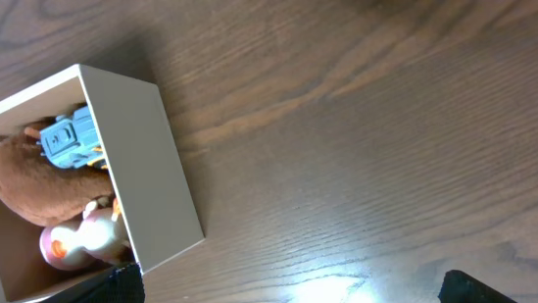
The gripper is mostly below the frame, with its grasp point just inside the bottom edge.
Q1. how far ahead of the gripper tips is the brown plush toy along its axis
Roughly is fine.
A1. 21 centimeters

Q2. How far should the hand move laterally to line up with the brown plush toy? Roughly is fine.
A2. left 24 centimeters

